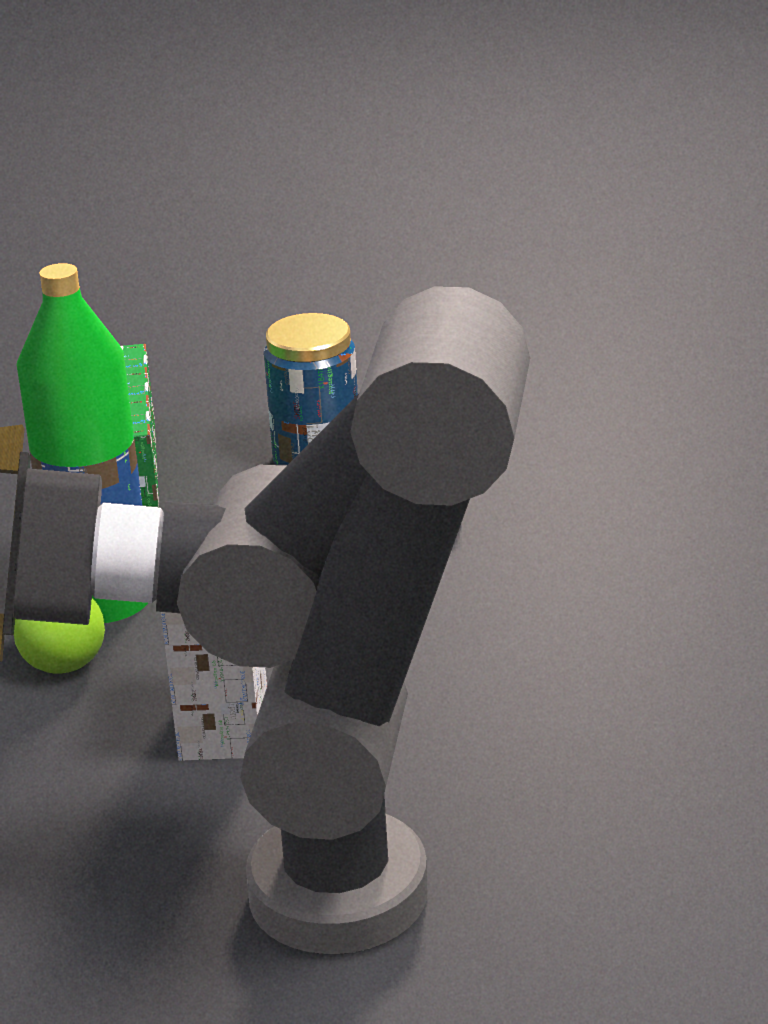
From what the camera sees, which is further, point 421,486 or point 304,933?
point 304,933

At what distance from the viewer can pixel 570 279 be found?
240.5 centimetres

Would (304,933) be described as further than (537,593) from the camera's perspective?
No

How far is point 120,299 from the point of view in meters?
2.417

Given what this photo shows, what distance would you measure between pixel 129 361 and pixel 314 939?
0.791 m

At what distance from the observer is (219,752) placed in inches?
65.28

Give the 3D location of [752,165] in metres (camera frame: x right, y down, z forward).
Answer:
(0.461, -0.434, 2.674)

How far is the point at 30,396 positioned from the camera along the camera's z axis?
174.0 centimetres

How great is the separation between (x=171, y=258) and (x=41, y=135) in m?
0.486

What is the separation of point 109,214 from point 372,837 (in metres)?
1.359

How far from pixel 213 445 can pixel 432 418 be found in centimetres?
88.0

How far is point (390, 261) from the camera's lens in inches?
97.31

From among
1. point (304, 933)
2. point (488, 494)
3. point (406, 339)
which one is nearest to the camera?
point (406, 339)

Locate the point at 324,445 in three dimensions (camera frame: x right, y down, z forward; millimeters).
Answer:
(-37, -41, 1329)

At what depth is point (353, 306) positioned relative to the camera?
2.370 m

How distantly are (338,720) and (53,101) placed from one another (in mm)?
1828

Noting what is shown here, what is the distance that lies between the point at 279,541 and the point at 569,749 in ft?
1.275

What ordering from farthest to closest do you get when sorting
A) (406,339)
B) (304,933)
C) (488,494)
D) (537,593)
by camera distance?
(488,494)
(537,593)
(304,933)
(406,339)

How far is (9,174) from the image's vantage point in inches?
109.09

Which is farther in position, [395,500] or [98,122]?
[98,122]

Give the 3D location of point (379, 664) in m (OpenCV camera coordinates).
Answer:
(-0.003, 0.098, 1.367)

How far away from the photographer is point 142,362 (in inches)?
81.87

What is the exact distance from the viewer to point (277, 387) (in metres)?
1.998
